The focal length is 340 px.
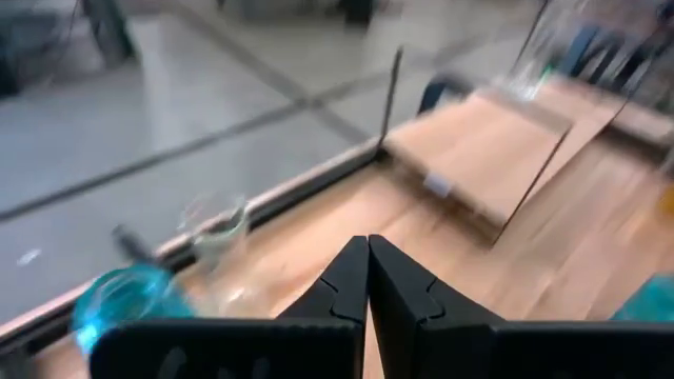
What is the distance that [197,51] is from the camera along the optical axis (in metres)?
2.691

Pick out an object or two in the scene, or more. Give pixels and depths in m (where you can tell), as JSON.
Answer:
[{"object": "teal vase", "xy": [127, 300]}, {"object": "shelf", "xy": [484, 148], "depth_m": 0.505}, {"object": "clear vase", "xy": [216, 225]}]

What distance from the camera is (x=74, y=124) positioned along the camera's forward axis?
6.146 feet

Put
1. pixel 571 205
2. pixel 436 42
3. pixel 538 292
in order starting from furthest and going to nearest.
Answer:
pixel 436 42 → pixel 571 205 → pixel 538 292

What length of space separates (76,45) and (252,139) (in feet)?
5.840

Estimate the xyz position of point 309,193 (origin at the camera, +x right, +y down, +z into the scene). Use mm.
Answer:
(-40, 1, 457)

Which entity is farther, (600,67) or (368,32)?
(368,32)

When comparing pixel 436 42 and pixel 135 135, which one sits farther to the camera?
pixel 436 42

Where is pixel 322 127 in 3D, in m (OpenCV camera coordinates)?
(-0.100, -0.394, 2.078)

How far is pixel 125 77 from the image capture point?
7.528 feet

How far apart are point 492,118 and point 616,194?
8.70 inches

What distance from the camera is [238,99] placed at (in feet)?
7.338

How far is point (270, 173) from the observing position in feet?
5.700

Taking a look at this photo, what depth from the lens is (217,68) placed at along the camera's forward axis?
98.82 inches

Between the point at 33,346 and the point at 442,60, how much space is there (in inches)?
125.83

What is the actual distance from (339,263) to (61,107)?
2547 mm

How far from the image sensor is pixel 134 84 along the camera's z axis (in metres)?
2.240

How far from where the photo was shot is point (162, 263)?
1.160ft
